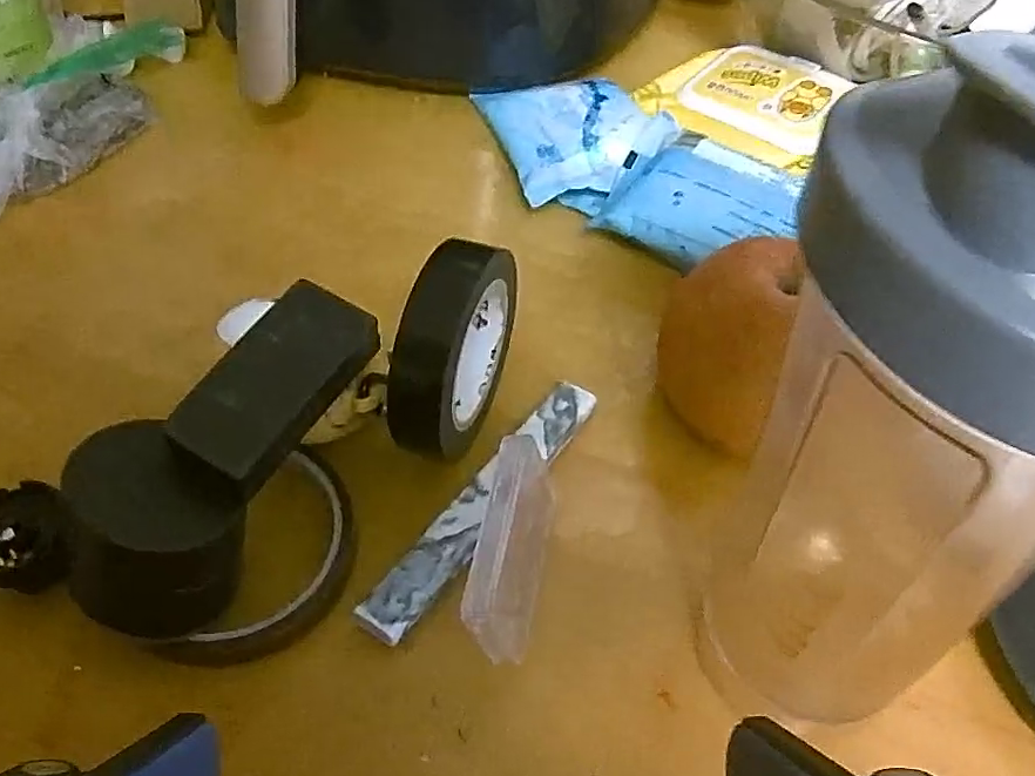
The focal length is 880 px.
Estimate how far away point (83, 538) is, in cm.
23.1
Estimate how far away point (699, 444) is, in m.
0.31
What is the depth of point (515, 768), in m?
0.25
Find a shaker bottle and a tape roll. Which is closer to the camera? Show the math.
Shaker bottle: at (1017, 316), depth: about 11.0 cm
Tape roll: at (464, 301), depth: about 25.6 cm
Depths: 11.0 < 25.6
Closer: shaker bottle
